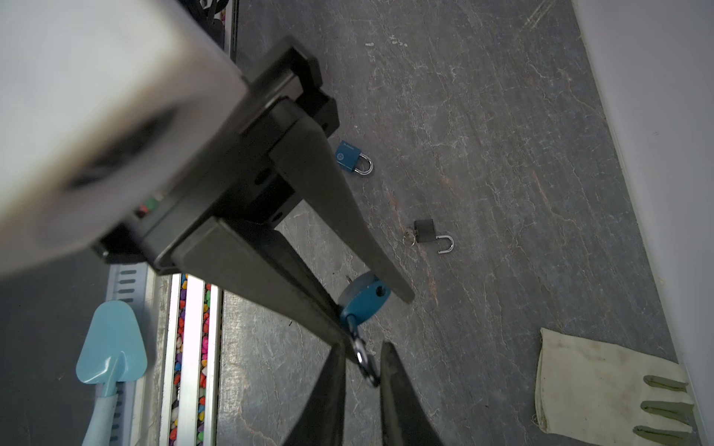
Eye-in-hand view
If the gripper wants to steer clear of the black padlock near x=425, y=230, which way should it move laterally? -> left
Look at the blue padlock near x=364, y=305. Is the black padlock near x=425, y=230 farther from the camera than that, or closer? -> farther
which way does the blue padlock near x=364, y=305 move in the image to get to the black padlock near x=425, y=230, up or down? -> up
